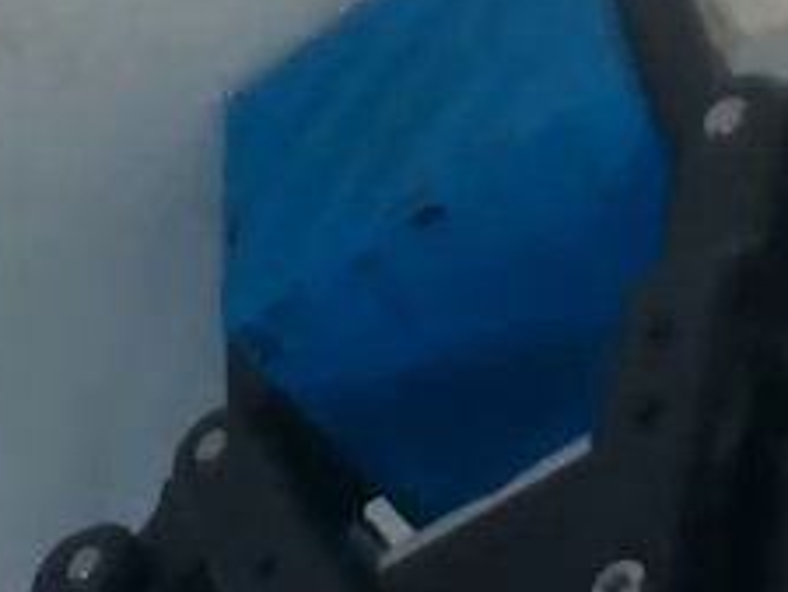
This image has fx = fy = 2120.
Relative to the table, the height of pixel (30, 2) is 0 centimetres.
